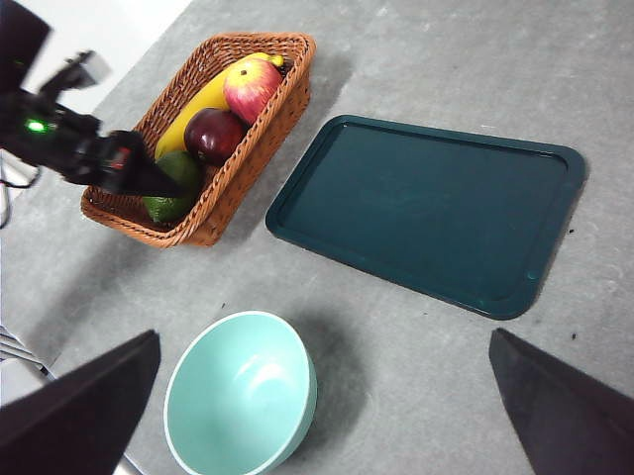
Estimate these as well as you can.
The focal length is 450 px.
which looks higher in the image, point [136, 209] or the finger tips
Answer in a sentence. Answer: In the image, point [136, 209] appears higher than the finger tips.
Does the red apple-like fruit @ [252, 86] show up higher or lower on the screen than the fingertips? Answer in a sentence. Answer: In the picture, the red apple-like fruit @ [252, 86] appears higher than the fingertips.
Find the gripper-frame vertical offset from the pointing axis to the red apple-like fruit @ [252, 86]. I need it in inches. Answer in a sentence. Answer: The gripper's vertical error to the red apple-like fruit @ [252, 86], expressed in its own frame, is 2 inches up.
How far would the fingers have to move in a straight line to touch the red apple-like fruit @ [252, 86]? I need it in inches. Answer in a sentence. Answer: From the end effector fingertips to the red apple-like fruit @ [252, 86] it is 17 inches.
